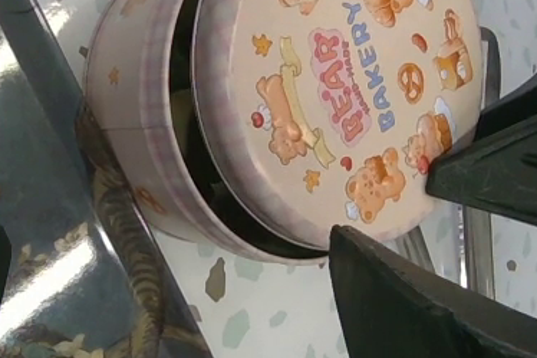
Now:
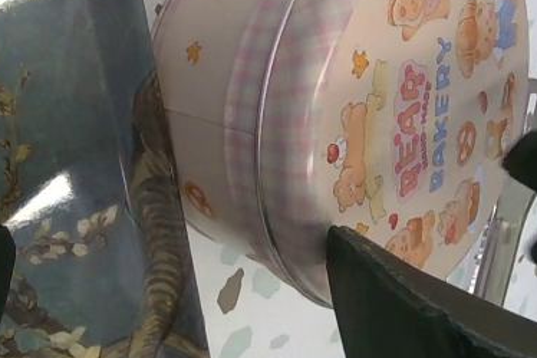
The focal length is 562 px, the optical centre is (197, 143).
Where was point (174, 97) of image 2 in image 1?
[106, 117]
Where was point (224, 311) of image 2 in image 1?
[215, 299]
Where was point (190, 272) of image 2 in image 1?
[163, 265]
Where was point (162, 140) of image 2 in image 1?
[107, 156]
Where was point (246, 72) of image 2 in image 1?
[145, 79]
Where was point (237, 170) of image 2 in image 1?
[161, 161]
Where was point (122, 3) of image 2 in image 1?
[43, 52]
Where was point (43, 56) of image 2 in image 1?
out of view
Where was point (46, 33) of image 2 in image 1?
out of view
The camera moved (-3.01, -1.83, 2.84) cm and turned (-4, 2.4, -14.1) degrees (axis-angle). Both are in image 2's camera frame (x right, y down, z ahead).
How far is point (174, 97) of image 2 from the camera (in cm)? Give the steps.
Match in image 1: (106, 117)
Lens distortion: small
Without the rotation = (106, 117) rotated by (4, -2.4, 14.1) degrees = (95, 53)
Disparity in x = 95 - 174 = -79 px
Pixels from centre = 95 - 197 = -102 px
Depth = (focal length × move right - pixels from centre × move ahead) / disparity = (562 × (-3.01) - (-102) × 2.84) / (-79) = (-1691.62 - (-289.68)) / (-79) = -1401.94 / (-79) = 17.7 cm
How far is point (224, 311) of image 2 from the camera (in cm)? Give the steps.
Match in image 1: (215, 299)
Lens distortion: small
Without the rotation = (215, 299) rotated by (4, -2.4, 14.1) degrees = (158, 255)
Disparity in x = 158 - 224 = -66 px
Pixels from centre = 158 - 197 = -39 px
Depth = (focal length × move right - pixels from centre × move ahead) / disparity = (562 × (-3.01) - (-39) × 2.84) / (-66) = (-1691.62 - (-110.76)) / (-66) = -1580.86 / (-66) = 24.0 cm
